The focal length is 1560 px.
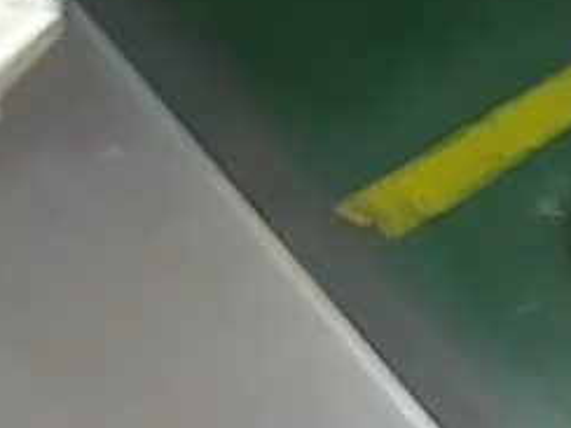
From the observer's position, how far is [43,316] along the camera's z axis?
0.594 meters

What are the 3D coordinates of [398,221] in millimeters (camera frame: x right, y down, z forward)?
(47, 3, 659)

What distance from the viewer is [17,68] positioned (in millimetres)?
665

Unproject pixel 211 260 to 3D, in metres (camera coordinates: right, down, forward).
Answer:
(-0.028, 0.018, 0.599)

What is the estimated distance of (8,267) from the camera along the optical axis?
605mm

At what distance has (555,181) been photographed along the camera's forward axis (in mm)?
675

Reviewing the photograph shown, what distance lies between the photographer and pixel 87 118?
2.106 ft

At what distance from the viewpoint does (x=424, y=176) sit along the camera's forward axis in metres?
0.673

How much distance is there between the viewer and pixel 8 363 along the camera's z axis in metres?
0.585

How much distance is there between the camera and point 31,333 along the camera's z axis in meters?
0.590

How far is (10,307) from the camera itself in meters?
0.596
